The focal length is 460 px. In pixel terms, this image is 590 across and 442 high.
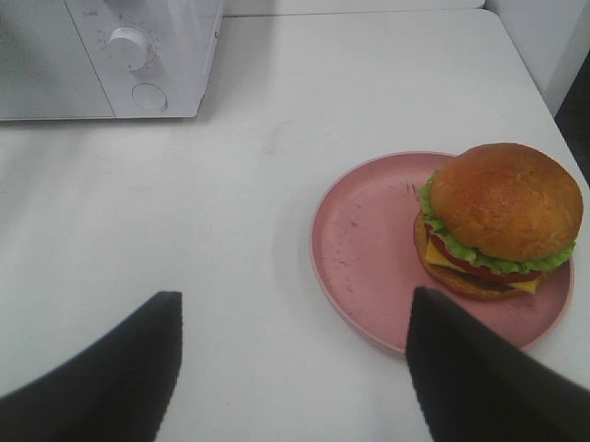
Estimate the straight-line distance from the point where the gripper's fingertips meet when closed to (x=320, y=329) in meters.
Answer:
0.256

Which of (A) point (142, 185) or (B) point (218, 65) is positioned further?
(B) point (218, 65)

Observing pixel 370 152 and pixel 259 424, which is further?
pixel 370 152

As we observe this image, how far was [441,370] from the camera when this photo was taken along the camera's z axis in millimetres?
101

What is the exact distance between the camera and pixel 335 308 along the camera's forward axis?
1.235ft

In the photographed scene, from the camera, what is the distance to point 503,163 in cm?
32.0

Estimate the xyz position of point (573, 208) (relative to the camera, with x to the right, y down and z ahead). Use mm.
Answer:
(185, 4, 308)

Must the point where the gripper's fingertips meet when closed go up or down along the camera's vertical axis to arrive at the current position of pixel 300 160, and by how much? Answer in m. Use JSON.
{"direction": "up", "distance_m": 0.076}

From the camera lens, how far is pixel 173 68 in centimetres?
45.9

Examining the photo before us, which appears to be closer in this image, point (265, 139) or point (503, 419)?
point (503, 419)

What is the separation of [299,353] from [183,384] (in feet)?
0.288

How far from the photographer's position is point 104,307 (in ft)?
1.269

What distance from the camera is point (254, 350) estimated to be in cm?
35.6

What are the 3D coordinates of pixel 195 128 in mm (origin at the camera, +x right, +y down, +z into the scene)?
(-112, -85, 523)

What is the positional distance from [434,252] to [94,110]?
38.4cm

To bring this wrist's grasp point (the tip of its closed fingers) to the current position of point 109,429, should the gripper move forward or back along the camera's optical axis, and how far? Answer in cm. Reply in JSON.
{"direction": "back", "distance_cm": 4.5}

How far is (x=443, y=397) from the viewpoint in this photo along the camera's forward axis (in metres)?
0.100

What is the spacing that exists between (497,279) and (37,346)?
353 millimetres

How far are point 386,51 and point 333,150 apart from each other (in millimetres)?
205

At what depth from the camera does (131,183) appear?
473 mm

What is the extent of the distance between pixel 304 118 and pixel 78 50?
9.43 inches

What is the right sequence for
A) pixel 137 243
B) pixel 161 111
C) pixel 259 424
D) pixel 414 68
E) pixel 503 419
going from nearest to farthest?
pixel 503 419 < pixel 259 424 < pixel 137 243 < pixel 161 111 < pixel 414 68

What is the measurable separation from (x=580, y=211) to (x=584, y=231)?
0.125 m

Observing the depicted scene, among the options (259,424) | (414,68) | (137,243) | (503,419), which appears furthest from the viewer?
(414,68)

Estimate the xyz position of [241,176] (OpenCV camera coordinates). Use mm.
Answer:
(-56, -27, 475)

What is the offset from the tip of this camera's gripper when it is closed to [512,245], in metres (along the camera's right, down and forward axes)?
(0.144, -0.003, 0.189)

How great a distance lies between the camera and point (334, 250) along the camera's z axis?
0.405 meters
